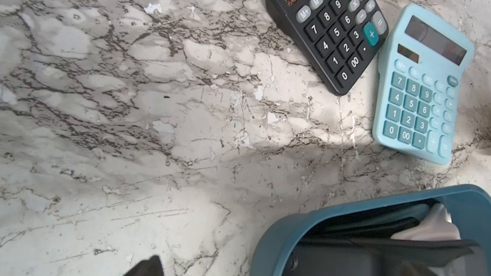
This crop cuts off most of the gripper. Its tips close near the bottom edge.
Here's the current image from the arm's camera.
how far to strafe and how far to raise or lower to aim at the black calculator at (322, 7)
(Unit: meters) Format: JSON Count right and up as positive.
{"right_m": 0.042, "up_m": 0.074}
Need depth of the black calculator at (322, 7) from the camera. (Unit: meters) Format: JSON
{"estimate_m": 0.244}
